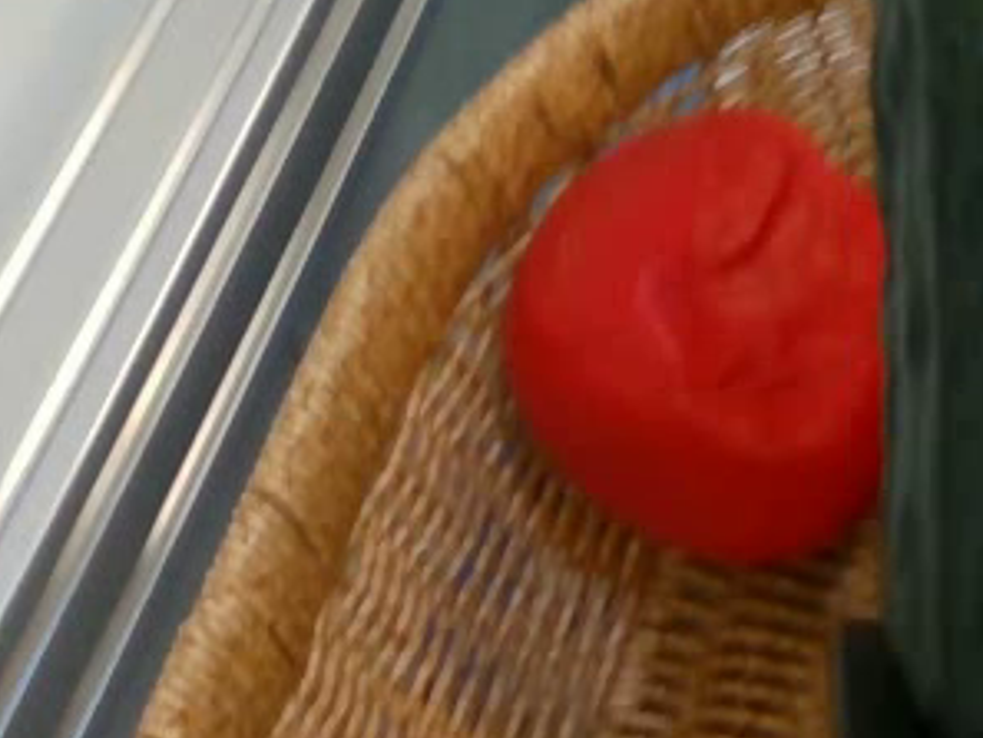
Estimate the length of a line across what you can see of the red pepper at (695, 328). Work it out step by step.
Actual span ≈ 7.6 cm
Endpoints: (695, 120), (695, 551)
Apparent span = 551 - 120 = 431 px
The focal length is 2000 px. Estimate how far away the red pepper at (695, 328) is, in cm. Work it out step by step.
Depth = focal length * actual span / apparent span = 2000 * 7.6 / 431 = 35.3 cm
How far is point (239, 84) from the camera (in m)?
0.53
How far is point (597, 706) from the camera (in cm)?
36.3
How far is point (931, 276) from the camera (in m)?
0.15
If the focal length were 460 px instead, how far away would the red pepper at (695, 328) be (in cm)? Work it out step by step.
Depth = focal length * actual span / apparent span = 460 * 7.6 / 431 = 8.1 cm
